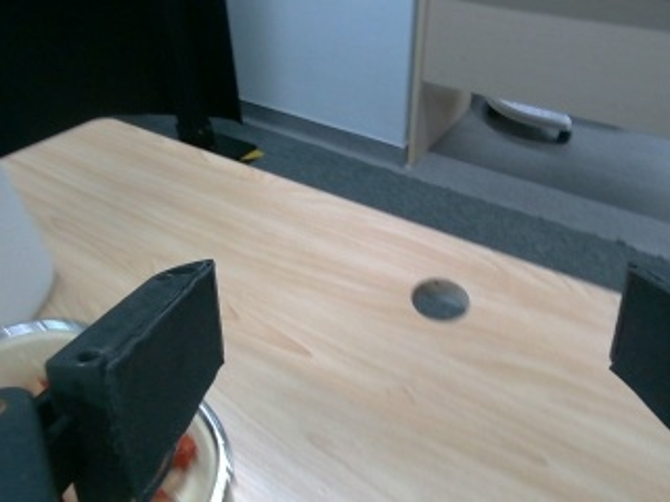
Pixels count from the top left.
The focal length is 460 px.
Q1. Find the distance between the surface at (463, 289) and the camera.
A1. 15.4 inches.

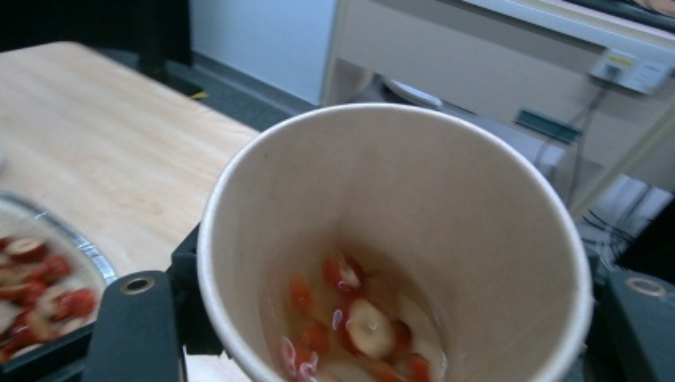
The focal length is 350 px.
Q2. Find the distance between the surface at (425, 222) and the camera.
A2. 4.7 inches.

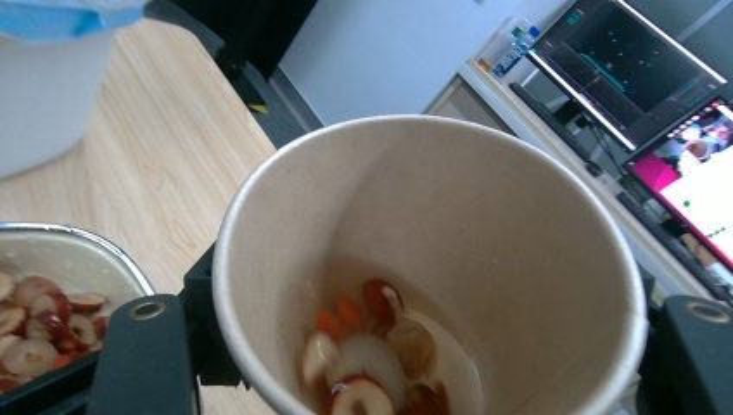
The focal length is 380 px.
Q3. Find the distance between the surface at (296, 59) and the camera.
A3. 72.0 inches.

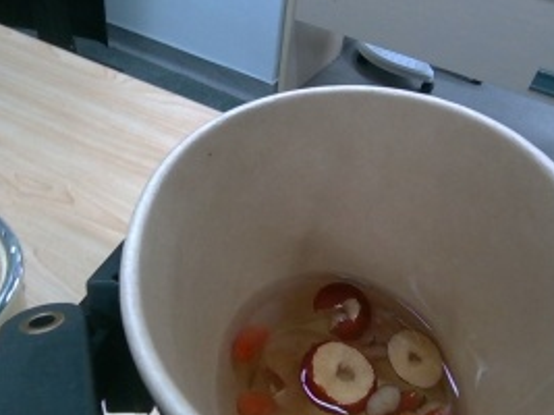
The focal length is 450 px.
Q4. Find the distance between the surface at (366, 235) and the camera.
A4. 5.1 inches.

